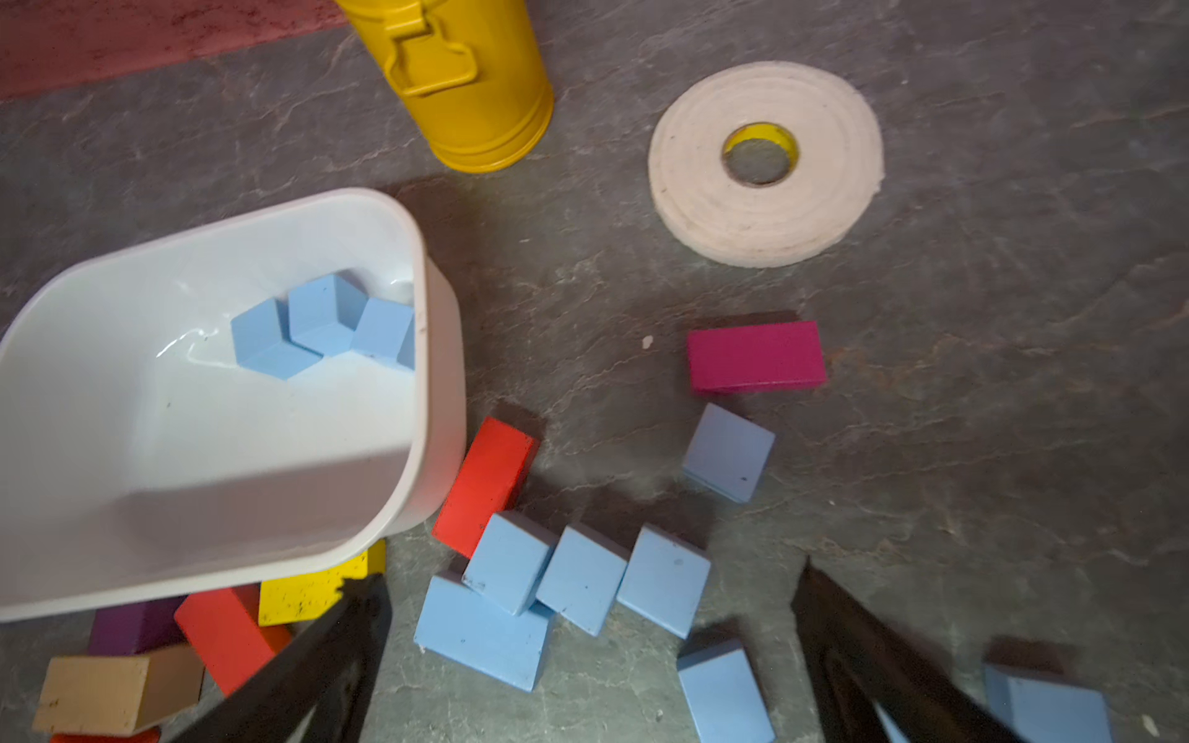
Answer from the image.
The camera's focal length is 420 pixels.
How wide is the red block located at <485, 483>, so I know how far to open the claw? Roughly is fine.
3 centimetres.

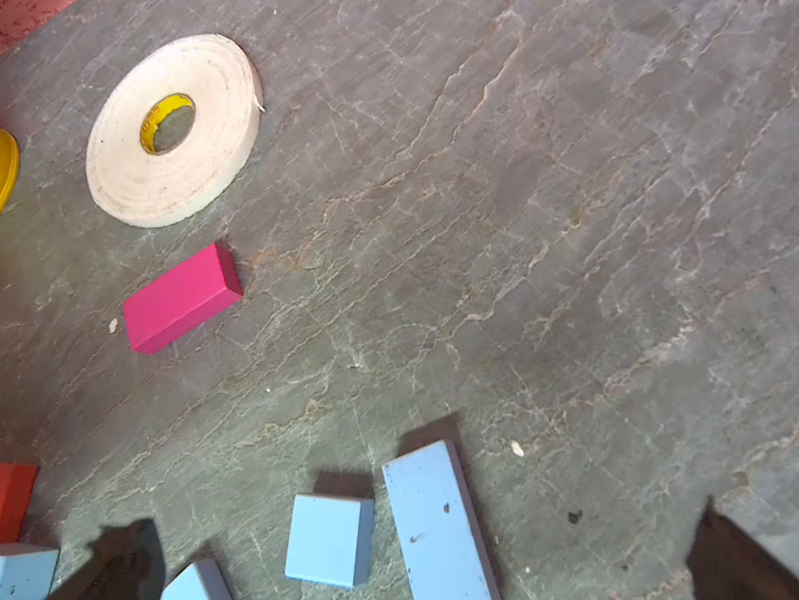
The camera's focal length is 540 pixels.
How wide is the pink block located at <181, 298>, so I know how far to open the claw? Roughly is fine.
3 centimetres.

